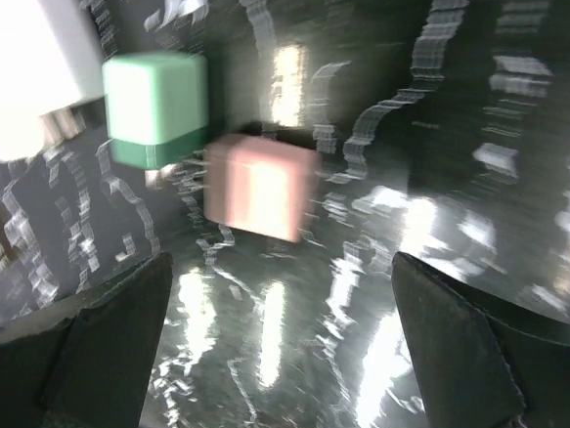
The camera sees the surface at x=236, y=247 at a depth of twenty-three centimetres.
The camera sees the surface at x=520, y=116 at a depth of fifteen centimetres.
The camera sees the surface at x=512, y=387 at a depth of seven centimetres.
